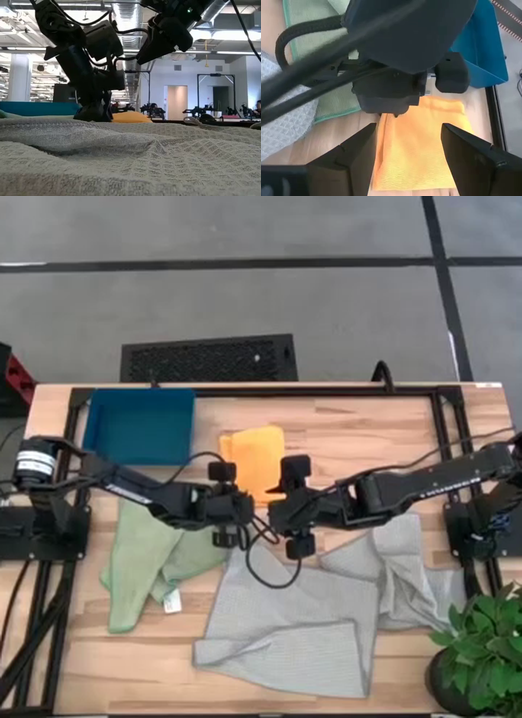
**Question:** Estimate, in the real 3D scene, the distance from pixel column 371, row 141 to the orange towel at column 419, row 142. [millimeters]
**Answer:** 212

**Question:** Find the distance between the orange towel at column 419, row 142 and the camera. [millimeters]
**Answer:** 286

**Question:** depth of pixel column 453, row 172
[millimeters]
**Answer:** 91

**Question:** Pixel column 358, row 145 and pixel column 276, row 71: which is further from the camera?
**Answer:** pixel column 276, row 71

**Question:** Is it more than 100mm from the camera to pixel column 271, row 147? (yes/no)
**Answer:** Yes.

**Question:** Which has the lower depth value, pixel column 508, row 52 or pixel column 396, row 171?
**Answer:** pixel column 396, row 171

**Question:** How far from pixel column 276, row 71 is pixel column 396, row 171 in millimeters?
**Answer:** 207

